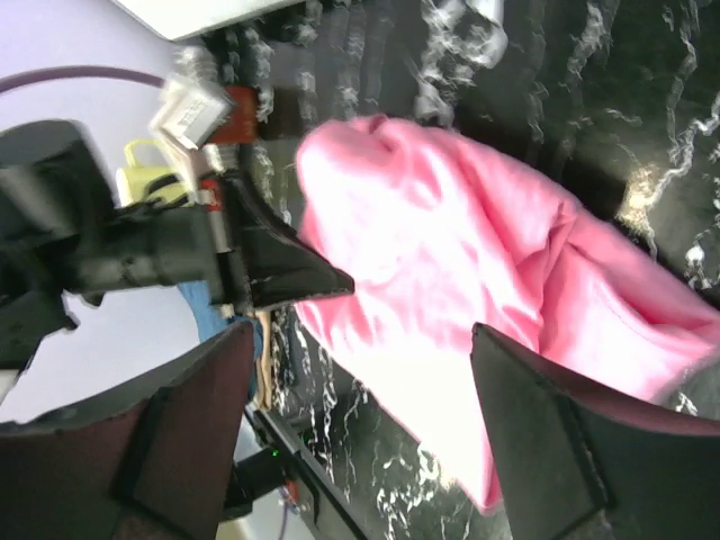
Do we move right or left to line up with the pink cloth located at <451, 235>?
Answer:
Right
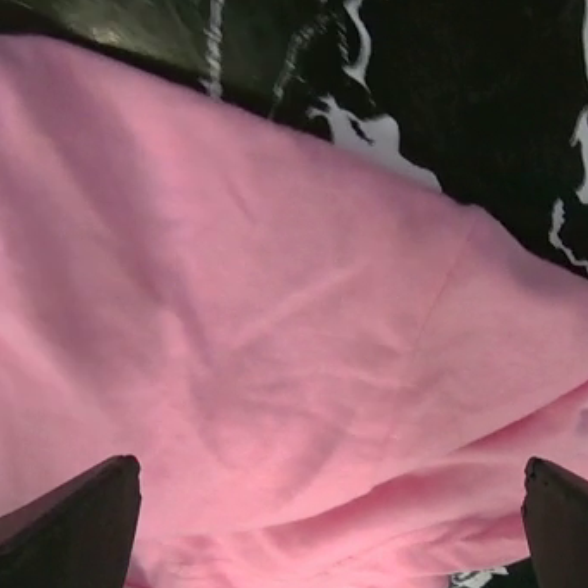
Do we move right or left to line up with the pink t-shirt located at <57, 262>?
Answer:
Left
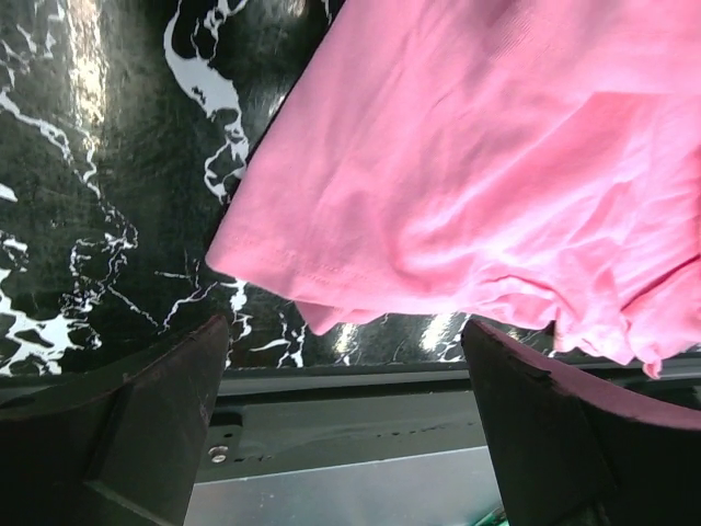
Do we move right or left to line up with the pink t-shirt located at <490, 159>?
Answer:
Right
